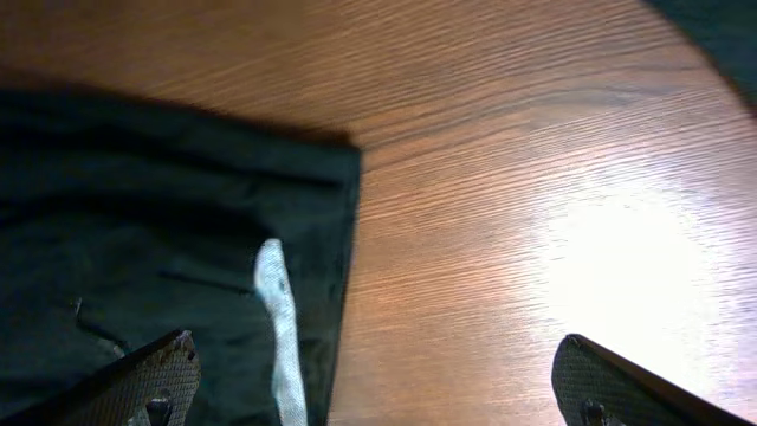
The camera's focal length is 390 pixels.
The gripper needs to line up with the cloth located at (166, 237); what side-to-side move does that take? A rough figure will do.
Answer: 13 cm left
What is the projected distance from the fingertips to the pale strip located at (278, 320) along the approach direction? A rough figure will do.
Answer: 13 cm
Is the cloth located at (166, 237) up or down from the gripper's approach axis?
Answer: down
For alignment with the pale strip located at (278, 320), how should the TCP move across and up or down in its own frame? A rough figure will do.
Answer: 6 cm left, 10 cm down
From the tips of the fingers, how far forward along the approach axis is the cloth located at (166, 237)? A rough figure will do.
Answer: 14 cm
